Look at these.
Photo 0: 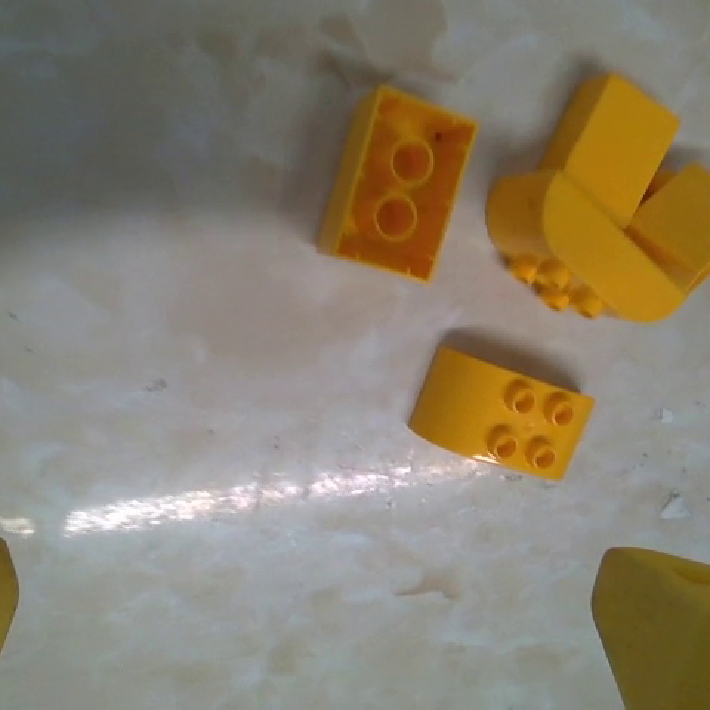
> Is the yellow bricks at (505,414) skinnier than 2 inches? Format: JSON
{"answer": true}
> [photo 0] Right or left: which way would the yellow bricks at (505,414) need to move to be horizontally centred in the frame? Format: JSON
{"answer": "left"}
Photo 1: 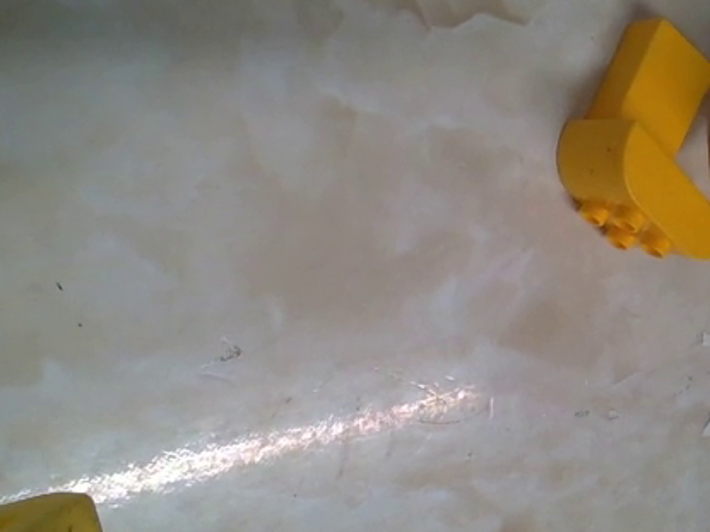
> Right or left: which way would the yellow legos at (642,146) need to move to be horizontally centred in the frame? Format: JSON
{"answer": "left"}
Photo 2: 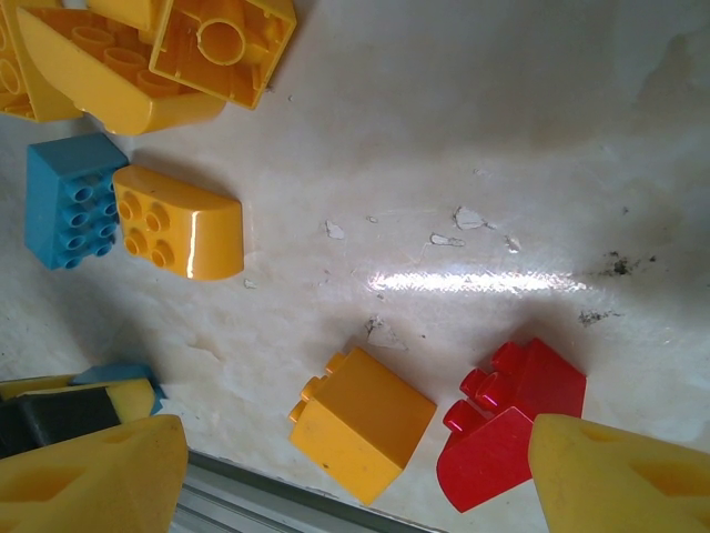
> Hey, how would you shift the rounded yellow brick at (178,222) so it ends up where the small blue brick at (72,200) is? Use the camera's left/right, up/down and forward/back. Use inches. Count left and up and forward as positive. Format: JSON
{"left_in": 2.2, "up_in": 0.5, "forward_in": 0.9}
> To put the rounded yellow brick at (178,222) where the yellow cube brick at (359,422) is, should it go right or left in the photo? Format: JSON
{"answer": "right"}
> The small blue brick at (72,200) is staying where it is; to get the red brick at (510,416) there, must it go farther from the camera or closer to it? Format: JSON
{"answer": "farther"}
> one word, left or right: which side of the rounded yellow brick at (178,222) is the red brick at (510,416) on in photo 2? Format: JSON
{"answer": "right"}
